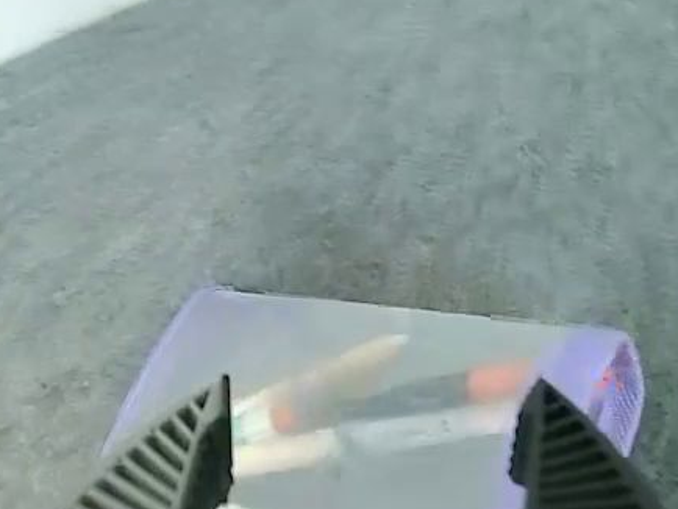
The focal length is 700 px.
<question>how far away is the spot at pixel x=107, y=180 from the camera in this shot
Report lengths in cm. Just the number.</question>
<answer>40.7</answer>
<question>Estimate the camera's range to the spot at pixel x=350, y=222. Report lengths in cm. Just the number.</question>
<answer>39.9</answer>
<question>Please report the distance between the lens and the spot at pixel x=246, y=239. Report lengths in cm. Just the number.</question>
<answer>39.1</answer>
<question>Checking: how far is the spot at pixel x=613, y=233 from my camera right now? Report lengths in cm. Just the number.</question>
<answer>40.0</answer>
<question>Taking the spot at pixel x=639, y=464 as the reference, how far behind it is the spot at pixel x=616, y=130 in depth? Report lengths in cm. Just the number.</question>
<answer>9.3</answer>
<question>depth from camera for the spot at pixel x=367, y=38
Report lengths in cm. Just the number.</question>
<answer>46.5</answer>
